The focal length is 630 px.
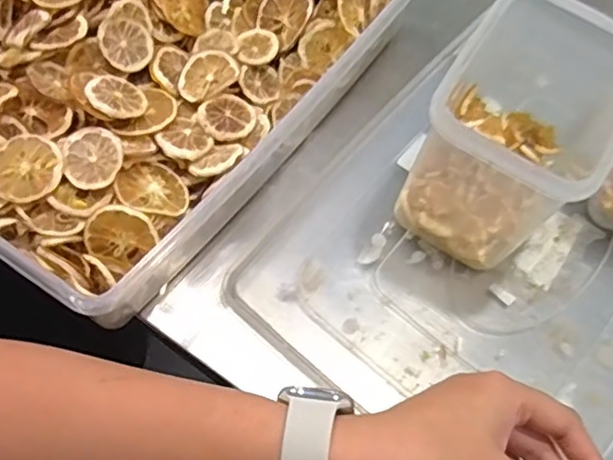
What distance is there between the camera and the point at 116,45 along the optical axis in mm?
442

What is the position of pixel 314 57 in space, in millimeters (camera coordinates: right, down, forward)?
(4, -122, 474)

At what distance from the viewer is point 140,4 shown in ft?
1.48

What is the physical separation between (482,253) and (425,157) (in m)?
0.07

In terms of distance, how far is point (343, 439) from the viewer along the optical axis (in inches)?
10.99

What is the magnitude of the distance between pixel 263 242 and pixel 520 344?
0.593 feet

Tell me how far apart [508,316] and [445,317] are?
0.04 meters

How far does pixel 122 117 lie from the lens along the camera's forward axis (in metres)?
0.42

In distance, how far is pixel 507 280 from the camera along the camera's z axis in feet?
1.42

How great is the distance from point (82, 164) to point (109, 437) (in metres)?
0.18

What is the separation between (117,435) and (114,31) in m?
0.28

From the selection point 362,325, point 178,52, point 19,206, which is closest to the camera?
point 19,206

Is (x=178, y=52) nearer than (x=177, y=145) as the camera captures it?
No

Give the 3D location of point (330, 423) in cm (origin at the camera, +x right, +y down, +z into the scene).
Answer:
(1.1, 9.0, 28.5)

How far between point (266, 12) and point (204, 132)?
11.7cm

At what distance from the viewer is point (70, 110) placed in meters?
0.42

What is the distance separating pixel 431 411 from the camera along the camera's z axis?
0.29 m

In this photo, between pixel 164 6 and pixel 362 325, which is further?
pixel 164 6

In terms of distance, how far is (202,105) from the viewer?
0.44 m

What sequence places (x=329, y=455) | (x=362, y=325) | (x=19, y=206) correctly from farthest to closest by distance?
(x=362, y=325)
(x=19, y=206)
(x=329, y=455)

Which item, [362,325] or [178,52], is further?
[178,52]

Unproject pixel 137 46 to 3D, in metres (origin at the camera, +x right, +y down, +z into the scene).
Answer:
(-0.118, -0.125, 0.447)

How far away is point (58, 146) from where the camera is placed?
391 mm
